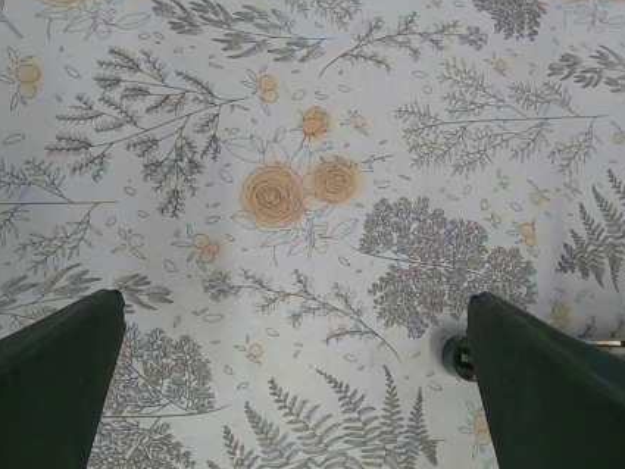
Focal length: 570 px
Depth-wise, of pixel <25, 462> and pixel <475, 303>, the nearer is pixel <25, 462>.
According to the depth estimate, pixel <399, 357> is 36.0 centimetres from the camera.
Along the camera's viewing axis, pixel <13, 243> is 31.0 centimetres out.
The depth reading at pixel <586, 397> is 8.8 centimetres.
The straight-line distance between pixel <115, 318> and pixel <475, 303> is 9.1 centimetres.
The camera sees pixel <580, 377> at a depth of 9.0 centimetres.
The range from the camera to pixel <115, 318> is 14.4 centimetres.
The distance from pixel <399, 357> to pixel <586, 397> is 27.7 centimetres.
